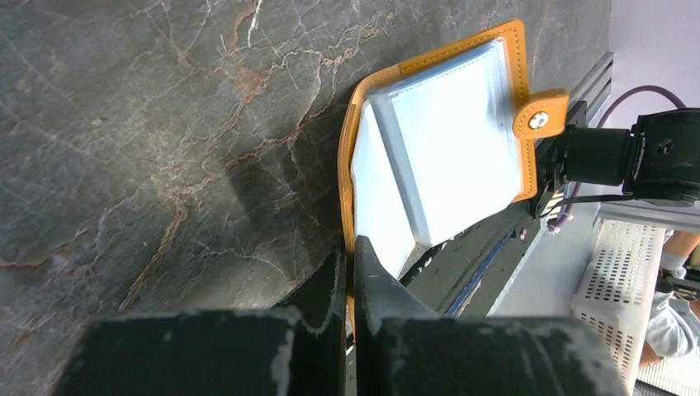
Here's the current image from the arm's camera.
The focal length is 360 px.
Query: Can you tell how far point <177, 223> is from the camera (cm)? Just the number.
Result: 11.5
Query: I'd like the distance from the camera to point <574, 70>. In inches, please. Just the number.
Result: 17.0
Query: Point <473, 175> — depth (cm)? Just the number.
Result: 18.1
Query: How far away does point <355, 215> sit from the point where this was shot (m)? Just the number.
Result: 0.160
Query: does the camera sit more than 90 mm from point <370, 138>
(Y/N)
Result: Y
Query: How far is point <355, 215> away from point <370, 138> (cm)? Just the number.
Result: 3.6
